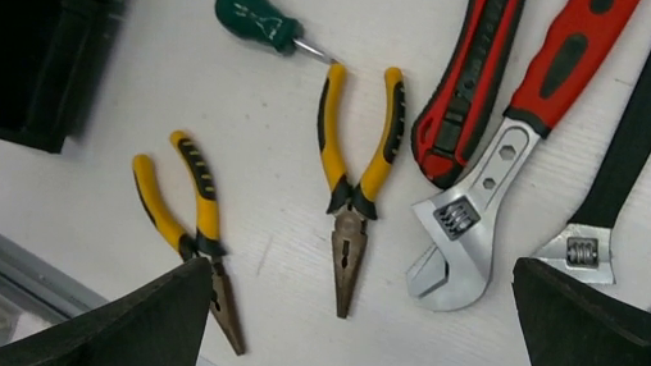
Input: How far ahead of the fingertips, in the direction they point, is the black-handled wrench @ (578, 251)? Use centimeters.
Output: 7.9 centimeters.
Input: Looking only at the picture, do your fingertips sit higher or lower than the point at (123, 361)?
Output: Higher.
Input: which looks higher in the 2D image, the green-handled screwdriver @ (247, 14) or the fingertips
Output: The green-handled screwdriver @ (247, 14).
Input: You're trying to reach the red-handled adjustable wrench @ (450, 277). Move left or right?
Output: Right.
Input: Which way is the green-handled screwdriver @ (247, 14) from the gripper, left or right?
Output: Left.
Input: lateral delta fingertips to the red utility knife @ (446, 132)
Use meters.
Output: 0.050 meters to the right.
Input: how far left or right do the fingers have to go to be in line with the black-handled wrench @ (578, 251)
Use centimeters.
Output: 12.0 centimeters to the right.
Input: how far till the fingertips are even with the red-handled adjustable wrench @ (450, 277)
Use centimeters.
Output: 7.8 centimeters.
